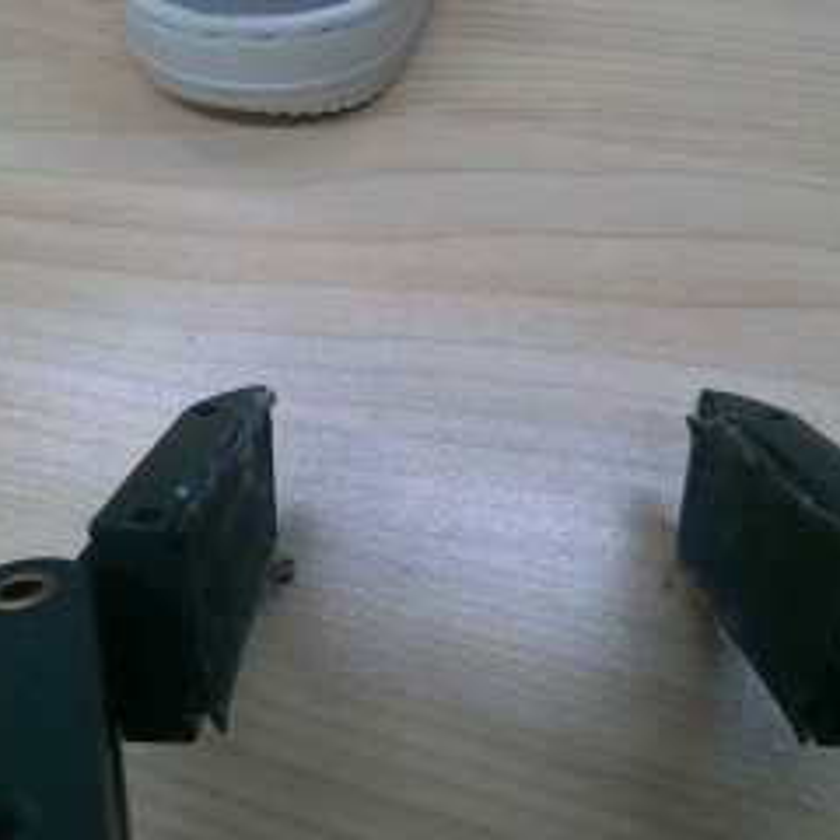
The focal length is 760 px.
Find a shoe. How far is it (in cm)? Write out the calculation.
Location: (274, 57)
Edge pixels: (141, 57), (404, 57)
Apparent size = 404 - 141 = 263 px
True size ≈ 5.0 cm
Depth = focal length × true size / apparent size = 760 × 5.0 / 263 = 14.4 cm
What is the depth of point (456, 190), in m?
0.140
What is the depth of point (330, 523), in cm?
10.9
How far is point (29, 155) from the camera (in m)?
0.144
